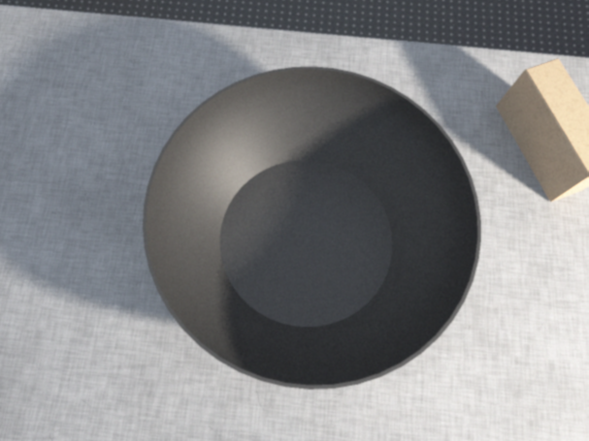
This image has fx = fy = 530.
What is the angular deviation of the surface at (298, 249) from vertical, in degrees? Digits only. 90
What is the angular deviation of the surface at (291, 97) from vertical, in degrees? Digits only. 26
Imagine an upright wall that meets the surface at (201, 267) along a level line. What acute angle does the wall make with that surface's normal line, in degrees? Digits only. 48
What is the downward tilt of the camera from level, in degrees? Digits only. 73
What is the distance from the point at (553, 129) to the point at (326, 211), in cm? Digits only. 14.7
